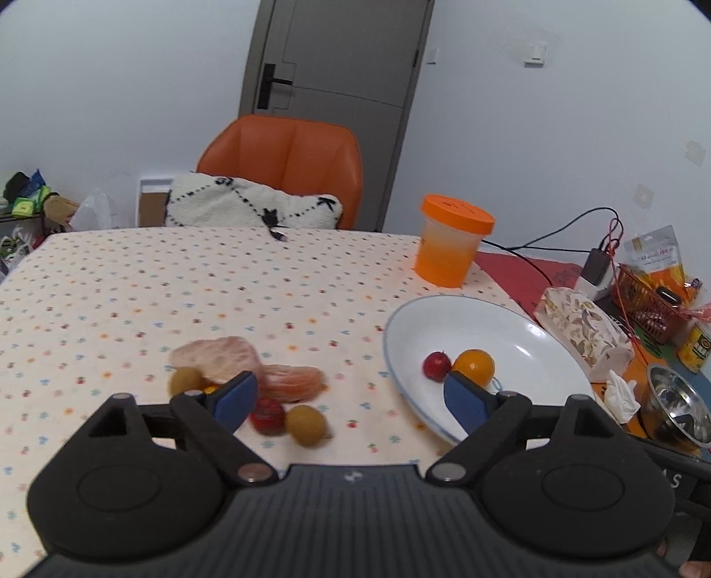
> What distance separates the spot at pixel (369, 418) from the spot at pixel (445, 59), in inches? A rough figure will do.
It comes to 66 in.
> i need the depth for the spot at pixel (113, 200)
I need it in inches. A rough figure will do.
About 52 in.
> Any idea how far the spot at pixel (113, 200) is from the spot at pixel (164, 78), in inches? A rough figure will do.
Looks like 26 in.
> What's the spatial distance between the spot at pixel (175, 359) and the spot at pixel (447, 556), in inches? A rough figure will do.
About 10 in, straight-line.
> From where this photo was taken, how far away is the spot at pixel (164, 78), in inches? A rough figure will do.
Close to 44 in.
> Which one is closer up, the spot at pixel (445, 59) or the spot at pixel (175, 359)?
The spot at pixel (175, 359) is closer.
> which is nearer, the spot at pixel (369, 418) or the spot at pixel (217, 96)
The spot at pixel (369, 418), by the look of it.
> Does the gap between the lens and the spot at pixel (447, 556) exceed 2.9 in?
no
